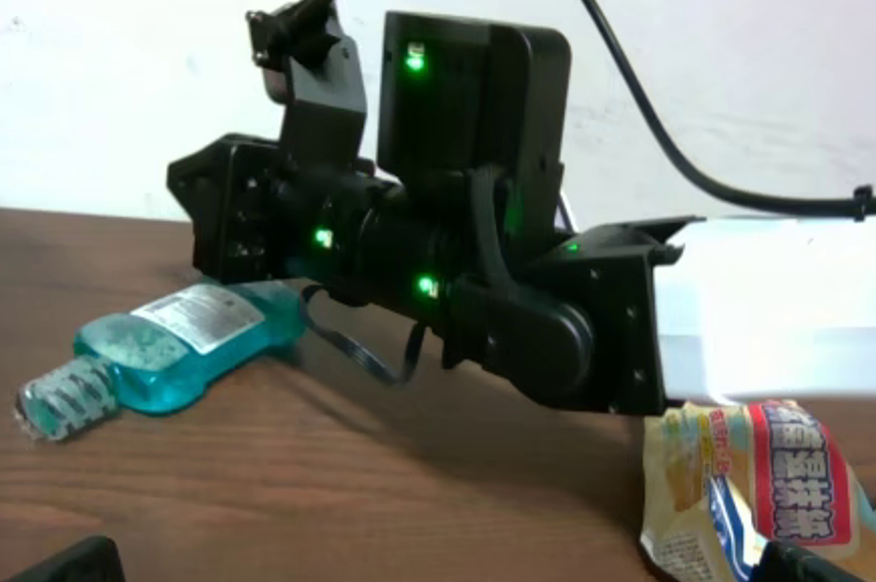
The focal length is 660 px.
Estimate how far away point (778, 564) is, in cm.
8.7
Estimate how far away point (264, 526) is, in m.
0.313
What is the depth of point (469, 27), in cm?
22.8
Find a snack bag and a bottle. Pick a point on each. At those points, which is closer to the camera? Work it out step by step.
Snack bag: pixel (706, 516), depth ≈ 29.2 cm
Bottle: pixel (157, 352), depth ≈ 35.5 cm
Comparison: 29.2 < 35.5
Closer to the camera: snack bag
